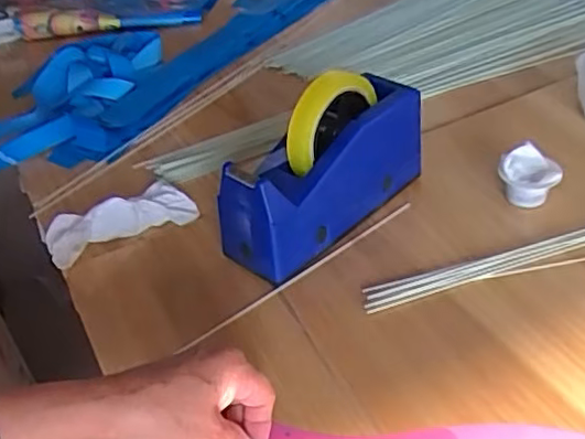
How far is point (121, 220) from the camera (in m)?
0.603
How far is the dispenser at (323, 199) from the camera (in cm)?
57.4
